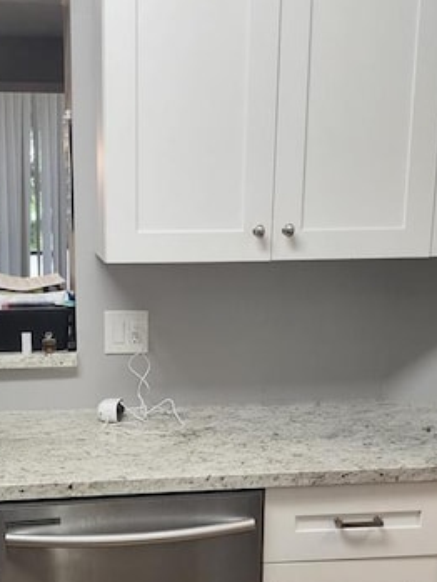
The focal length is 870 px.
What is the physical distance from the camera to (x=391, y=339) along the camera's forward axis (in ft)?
8.50

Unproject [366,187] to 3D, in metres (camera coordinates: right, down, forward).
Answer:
(0.35, -0.24, 2.19)

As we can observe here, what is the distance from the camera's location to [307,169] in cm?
216

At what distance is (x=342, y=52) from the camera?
215cm

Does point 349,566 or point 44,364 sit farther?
point 44,364

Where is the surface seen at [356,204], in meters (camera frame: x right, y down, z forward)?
(0.33, -0.20, 2.19)

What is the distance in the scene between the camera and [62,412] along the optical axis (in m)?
2.38

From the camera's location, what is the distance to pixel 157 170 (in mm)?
2079

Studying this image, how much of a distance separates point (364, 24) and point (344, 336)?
85cm

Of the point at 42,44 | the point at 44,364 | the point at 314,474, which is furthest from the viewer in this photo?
the point at 42,44

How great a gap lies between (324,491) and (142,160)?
87 cm

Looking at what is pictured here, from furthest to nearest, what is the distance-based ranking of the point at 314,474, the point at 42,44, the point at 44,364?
1. the point at 42,44
2. the point at 44,364
3. the point at 314,474

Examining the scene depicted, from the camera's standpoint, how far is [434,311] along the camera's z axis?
8.44 feet

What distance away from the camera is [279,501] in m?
1.93

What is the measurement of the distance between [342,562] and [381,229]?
812 millimetres

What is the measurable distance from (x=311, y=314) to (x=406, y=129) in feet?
1.95

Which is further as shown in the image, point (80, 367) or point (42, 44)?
point (42, 44)

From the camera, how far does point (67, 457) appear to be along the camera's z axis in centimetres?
197

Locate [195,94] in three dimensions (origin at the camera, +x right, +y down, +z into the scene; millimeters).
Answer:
(-58, -445, 2083)

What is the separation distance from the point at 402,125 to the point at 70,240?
3.00 ft

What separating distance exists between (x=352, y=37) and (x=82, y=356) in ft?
3.45

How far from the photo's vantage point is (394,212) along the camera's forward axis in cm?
221

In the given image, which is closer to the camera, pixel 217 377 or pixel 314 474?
pixel 314 474
